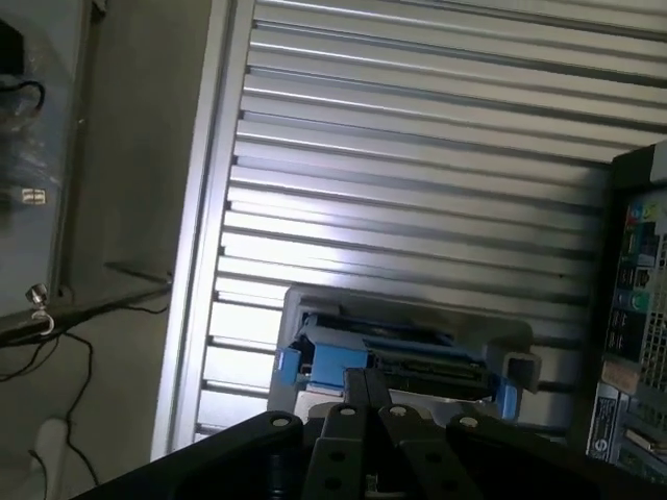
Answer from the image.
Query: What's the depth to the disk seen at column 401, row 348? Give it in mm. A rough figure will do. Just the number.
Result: 228
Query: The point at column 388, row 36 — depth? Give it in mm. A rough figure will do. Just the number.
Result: 355
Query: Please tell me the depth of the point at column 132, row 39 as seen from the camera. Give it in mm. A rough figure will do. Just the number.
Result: 1171
